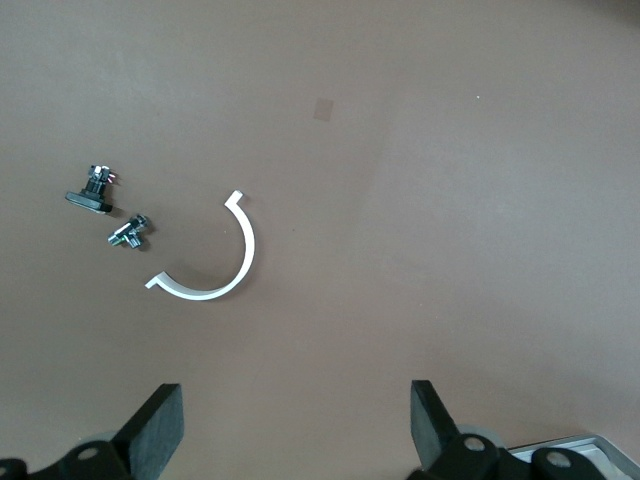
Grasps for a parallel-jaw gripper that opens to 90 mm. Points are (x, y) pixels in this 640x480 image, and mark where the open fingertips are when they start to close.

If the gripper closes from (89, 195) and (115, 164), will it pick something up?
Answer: No

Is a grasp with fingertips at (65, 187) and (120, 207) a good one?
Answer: Yes

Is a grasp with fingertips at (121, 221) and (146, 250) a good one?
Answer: Yes

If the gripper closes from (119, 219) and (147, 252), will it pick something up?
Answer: Yes

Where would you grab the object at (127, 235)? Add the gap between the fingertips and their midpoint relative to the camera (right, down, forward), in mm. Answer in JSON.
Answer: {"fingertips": [[120, 220], [146, 251]], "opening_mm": 57, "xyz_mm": [-277, -12, 564]}

